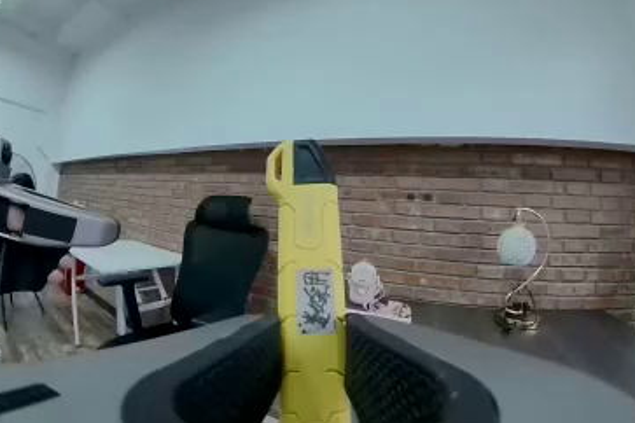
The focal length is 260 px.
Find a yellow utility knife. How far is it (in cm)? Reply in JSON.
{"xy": [303, 261], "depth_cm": 10.8}
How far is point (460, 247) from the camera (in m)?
0.98
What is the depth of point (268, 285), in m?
1.28
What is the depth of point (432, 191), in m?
1.06
